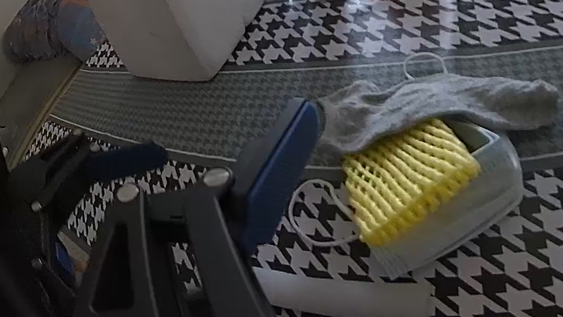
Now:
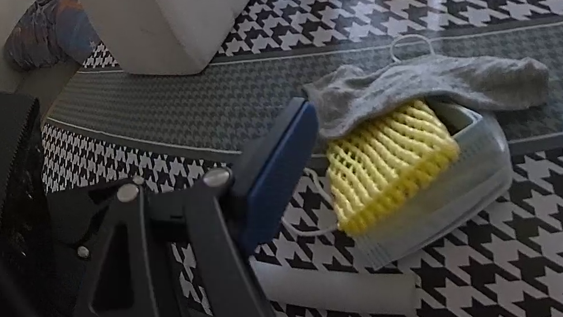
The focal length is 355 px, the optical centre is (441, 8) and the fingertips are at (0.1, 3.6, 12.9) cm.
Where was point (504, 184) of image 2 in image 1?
[515, 199]
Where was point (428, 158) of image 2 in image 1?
[450, 175]
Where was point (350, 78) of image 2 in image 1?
[365, 93]
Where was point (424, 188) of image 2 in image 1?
[444, 203]
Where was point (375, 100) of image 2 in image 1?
[393, 117]
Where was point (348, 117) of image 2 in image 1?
[365, 133]
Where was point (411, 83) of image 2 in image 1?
[428, 102]
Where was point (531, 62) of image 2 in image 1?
[542, 84]
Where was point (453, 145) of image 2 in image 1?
[474, 163]
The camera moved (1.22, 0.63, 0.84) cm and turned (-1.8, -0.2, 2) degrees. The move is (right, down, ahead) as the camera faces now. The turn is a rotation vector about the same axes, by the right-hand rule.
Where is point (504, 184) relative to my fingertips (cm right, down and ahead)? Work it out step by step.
Same point in image 1: (515, 199)
Lens distortion: too large to triangulate
Depth: about 16.2 cm
Right of the camera: about 3.2 cm
Down from the camera: about 8.9 cm
From the fingertips = (right, down, depth) - fingertips = (3.2, 8.9, 16.2) - (0.1, 3.6, 12.9) = (3.1, 5.3, 3.3) cm
If I closed now, would that point be between the fingertips? no
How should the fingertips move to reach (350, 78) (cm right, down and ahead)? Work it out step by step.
Same point in image 1: (365, 93)
Lens distortion: small
With the camera's turn undone = (365, 93) rotated by (1.8, 0.2, -2) degrees = (370, 84)
Parallax in x = 370 - 350 = 20 px
Pixels from centre = 370 - 441 = -71 px
Depth = (focal length * move right - pixels from centre * move ahead) / parallax = (355 * 1.22 - (-71) * 0.84) / 20 = (433.1 - (-59.64)) / 20 = 492.74 / 20 = 24.6 cm
Right of the camera: about -6.6 cm
Down from the camera: about 5.0 cm
From the fingertips = (right, down, depth) - fingertips = (-6.6, 5.0, 24.6) - (0.1, 3.6, 12.9) = (-6.7, 1.4, 11.7) cm
If I closed now, would that point be between the fingertips? no
